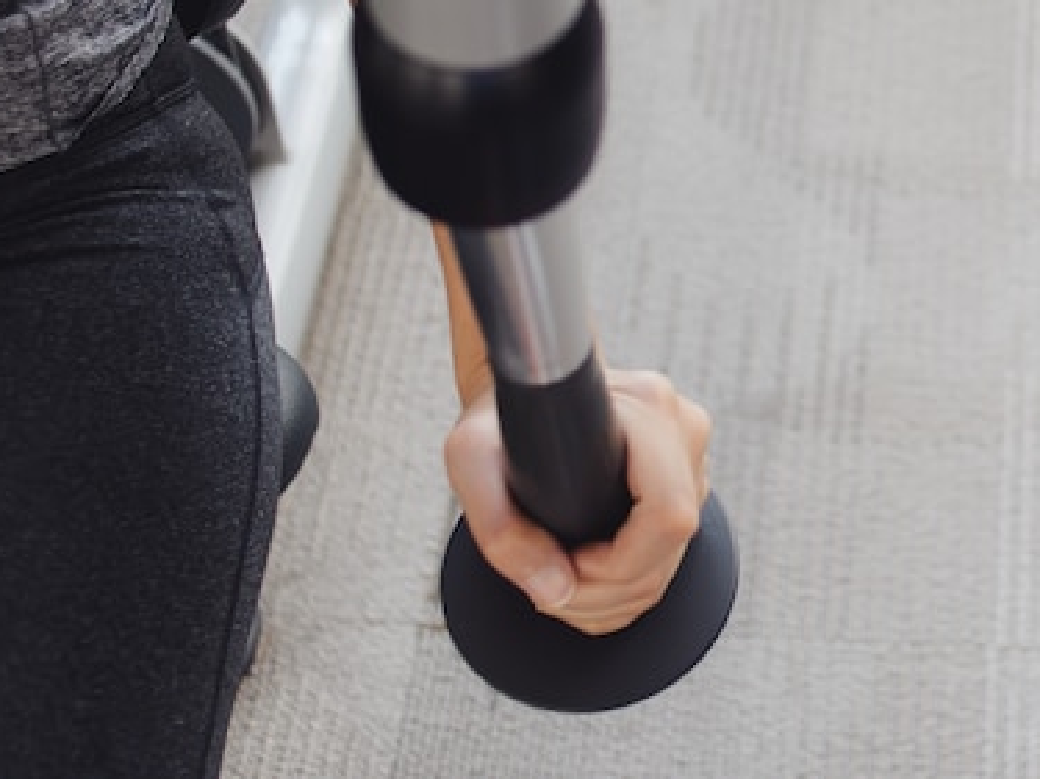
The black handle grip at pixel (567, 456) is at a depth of 103.3 centimetres.
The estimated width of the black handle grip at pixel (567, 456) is 3.7 centimetres.
